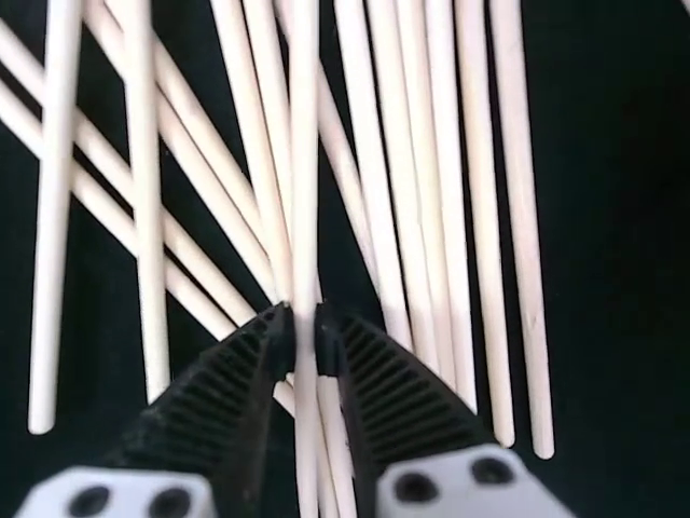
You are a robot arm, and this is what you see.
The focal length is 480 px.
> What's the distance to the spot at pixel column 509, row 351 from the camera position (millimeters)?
143 mm
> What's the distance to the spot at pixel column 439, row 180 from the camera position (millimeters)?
123 mm
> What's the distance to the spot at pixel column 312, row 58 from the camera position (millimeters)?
109 mm
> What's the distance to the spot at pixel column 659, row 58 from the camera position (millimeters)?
118 mm
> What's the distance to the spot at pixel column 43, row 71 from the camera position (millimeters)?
112 mm
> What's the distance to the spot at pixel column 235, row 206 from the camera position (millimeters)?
127 mm
